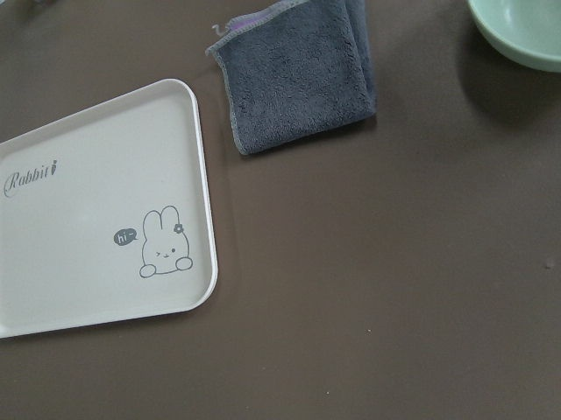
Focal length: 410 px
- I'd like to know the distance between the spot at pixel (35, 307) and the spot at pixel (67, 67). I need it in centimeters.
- It comes to 27.3 centimeters.
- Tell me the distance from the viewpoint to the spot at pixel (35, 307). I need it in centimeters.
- Approximately 43.8 centimeters.
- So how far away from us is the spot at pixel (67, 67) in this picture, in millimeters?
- About 468 millimeters.
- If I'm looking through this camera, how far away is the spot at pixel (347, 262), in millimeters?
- The depth is 320 millimeters.
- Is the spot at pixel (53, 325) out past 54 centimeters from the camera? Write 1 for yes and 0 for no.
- 0
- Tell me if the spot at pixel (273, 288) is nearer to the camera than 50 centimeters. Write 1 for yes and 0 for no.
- 1
